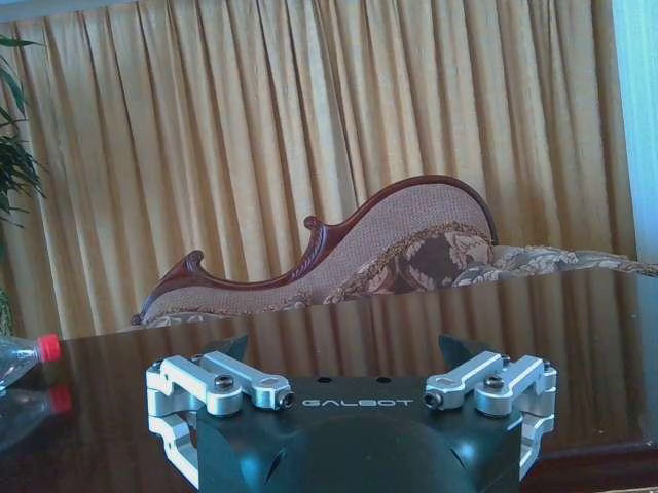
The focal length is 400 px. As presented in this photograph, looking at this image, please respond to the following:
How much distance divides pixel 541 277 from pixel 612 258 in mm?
606

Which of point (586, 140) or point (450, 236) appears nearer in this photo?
point (450, 236)

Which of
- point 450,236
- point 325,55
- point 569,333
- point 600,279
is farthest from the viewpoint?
point 325,55

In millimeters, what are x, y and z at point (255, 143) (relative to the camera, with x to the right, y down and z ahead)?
(-395, -605, 2301)

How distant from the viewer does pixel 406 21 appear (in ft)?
7.464

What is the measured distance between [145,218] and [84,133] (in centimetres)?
60.5

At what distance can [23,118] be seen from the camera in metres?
2.185

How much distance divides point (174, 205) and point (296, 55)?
1.111 meters

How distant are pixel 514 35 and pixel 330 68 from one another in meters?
1.047

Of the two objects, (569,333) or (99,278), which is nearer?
(569,333)

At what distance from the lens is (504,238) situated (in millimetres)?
2312

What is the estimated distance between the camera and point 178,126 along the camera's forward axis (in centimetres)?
231.8

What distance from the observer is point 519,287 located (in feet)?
1.954

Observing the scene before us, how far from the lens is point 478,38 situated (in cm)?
225.2

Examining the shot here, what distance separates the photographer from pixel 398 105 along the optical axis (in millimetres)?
2292

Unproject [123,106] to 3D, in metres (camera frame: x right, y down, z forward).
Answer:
(-1.162, -0.827, 2.315)

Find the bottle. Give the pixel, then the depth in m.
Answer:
(23,355), 0.463 m

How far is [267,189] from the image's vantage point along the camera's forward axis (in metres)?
2.317
